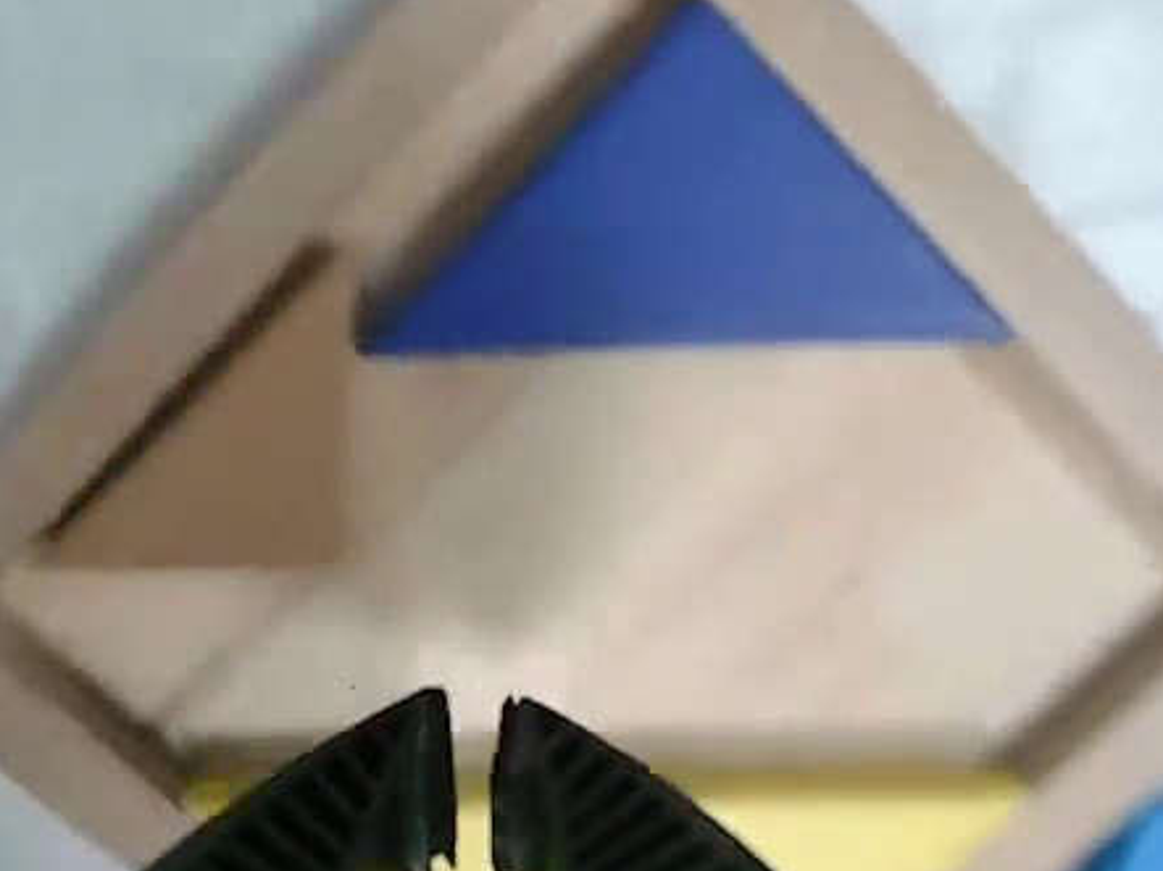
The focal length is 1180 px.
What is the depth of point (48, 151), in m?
0.12
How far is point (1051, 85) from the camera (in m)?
0.12
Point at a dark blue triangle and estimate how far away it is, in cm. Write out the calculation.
Position in the image: (690, 209)
Opposite edges: (679, 1), (686, 346)
Size in pixels = sqrt((686 - 679)**2 + (346 - 1)**2) = 345 px
Actual size ~ 3.3 cm
Depth = focal length * actual size / size in pixels = 1180 * 3.3 / 345 = 11.3 cm
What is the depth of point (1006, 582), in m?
0.14
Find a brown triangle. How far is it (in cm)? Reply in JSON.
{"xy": [232, 461], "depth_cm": 12.6}
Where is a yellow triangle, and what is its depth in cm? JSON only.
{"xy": [880, 843], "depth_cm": 13.9}
